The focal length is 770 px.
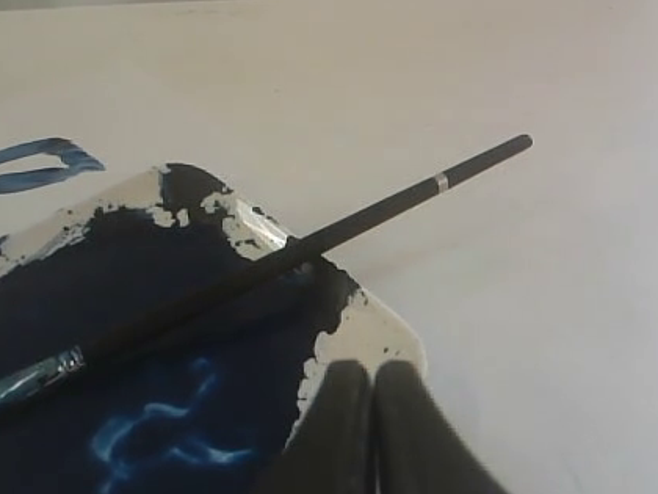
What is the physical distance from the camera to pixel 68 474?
1.024 feet

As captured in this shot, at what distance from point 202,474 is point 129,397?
55mm

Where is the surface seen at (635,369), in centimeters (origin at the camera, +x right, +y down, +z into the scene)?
(13.1, 5.2, 33.1)

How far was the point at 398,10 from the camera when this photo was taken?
0.693m

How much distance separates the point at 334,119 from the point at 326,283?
197 mm

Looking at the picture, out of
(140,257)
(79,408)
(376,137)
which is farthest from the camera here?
(376,137)

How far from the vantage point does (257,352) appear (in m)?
0.351

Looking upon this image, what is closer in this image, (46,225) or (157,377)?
(157,377)

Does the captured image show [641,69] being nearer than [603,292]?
No

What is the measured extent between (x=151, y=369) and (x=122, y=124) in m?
0.253

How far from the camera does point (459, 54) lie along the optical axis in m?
0.606

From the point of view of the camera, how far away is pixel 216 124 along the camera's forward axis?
0.539 metres

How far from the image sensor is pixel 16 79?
2.053ft

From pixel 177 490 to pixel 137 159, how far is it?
265 millimetres

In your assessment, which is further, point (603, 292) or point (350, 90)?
point (350, 90)

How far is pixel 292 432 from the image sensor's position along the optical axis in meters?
0.315

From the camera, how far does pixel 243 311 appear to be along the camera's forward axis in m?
0.372

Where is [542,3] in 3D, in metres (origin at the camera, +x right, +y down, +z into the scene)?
(0.192, -0.218, 0.681)

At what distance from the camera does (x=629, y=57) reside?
580 millimetres

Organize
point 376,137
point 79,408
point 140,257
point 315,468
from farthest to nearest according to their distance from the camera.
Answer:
point 376,137, point 140,257, point 79,408, point 315,468

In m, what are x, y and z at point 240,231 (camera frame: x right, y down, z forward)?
(-0.046, -0.008, 0.407)

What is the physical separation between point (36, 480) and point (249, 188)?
212 mm

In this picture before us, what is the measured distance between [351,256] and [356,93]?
19.5cm
